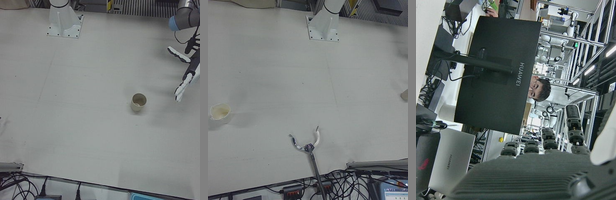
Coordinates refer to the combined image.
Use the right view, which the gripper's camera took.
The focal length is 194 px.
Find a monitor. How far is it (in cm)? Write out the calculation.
Position in the image: (495, 75)
Edges: (486, 128), (508, 18)
Apparent size = √((508 - 486)² + (128 - 18)²) = 112 px
Real size ≈ 50.9 cm
Depth = focal length · real size / apparent size = 194 · 50.9 / 112 = 88.2 cm
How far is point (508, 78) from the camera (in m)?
0.841
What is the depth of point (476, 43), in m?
0.887
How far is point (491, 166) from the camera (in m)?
0.108
